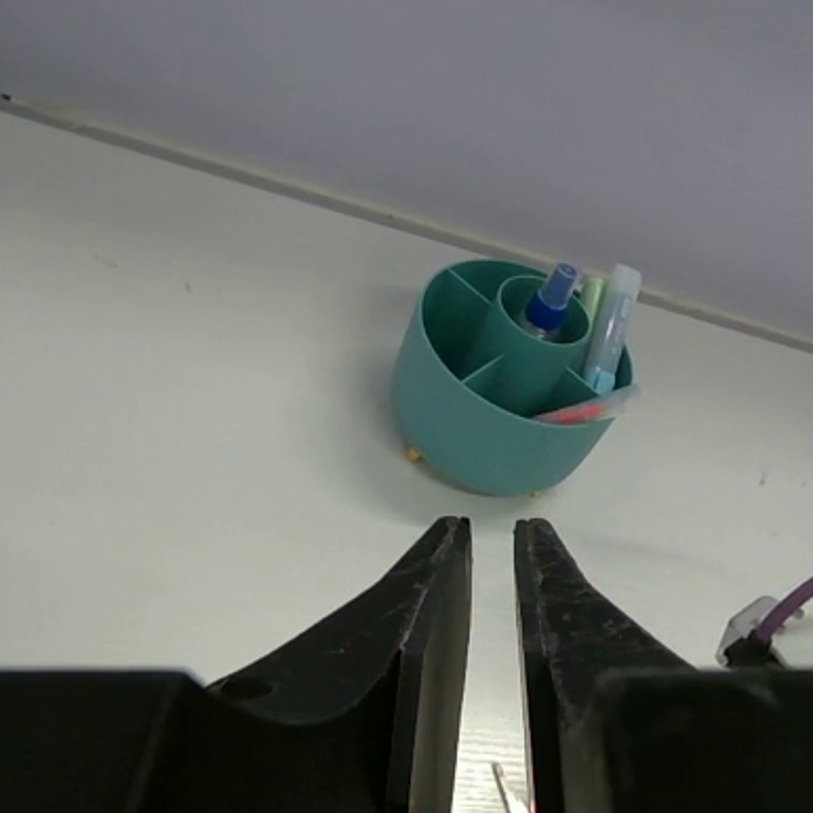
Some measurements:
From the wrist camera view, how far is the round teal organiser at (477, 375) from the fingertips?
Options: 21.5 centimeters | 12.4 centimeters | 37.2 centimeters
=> 37.2 centimeters
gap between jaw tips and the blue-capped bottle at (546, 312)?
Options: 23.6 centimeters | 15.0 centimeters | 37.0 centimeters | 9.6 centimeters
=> 37.0 centimeters
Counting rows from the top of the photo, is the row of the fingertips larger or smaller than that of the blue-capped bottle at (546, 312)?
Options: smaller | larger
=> larger
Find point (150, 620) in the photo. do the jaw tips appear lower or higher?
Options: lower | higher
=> higher
